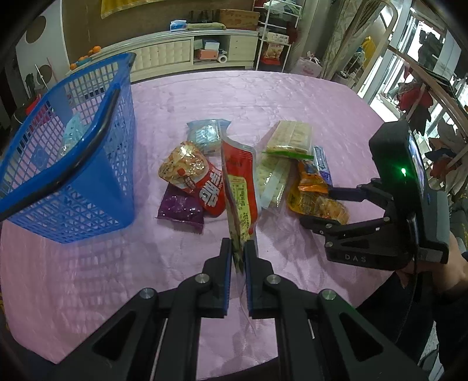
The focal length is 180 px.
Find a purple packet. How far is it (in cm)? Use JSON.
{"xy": [180, 207], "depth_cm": 17.4}
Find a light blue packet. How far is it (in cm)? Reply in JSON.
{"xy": [205, 135], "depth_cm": 21.2}
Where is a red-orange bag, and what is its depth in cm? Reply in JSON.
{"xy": [193, 176], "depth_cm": 17.9}
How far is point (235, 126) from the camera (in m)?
0.258
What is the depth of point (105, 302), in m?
0.117
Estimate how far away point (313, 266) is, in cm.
16.5
